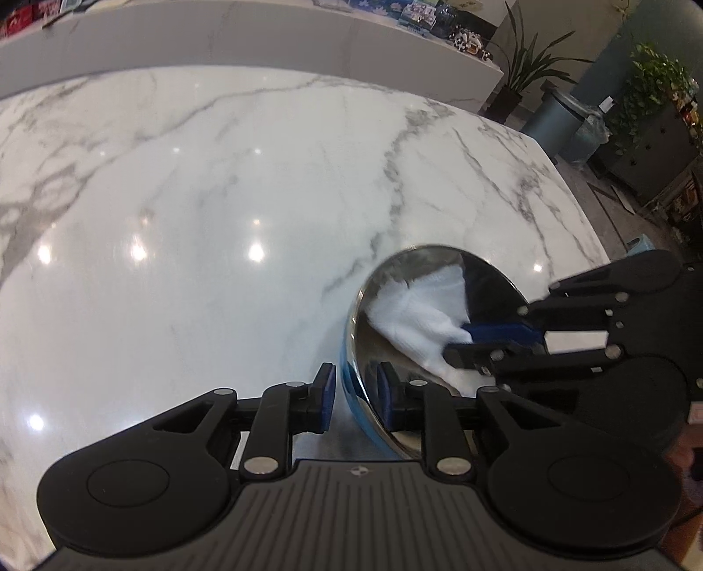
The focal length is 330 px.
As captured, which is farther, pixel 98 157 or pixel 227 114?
pixel 227 114

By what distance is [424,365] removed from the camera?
0.181 meters

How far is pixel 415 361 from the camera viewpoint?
180 millimetres

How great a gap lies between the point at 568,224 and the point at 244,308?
1.552ft

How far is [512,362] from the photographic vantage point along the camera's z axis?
0.469ft

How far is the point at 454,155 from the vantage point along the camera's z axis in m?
0.385

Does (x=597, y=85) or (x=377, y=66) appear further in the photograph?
(x=597, y=85)

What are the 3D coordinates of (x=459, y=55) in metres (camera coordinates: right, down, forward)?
(0.454, -1.058, 1.131)

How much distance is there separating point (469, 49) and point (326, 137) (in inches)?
54.89

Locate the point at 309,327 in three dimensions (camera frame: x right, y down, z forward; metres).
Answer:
(-0.032, 0.023, 0.215)

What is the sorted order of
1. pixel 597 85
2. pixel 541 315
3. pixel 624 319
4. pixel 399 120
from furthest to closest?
pixel 597 85 → pixel 399 120 → pixel 541 315 → pixel 624 319

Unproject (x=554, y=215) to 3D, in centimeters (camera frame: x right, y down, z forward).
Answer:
(29.6, -11.6, 42.0)

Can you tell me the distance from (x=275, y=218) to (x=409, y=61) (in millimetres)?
1333

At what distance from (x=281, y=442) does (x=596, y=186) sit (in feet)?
8.452

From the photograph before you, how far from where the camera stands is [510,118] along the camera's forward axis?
63.50 inches

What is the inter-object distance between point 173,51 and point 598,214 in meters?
2.322

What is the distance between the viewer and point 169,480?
47 millimetres

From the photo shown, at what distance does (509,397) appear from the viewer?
0.305 ft

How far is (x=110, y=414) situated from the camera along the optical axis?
14.3 cm

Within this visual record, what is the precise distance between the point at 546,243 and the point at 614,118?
2278 mm

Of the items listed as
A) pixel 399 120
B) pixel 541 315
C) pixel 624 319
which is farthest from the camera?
pixel 399 120

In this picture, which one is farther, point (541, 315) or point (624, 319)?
point (541, 315)

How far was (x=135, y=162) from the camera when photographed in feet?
0.740
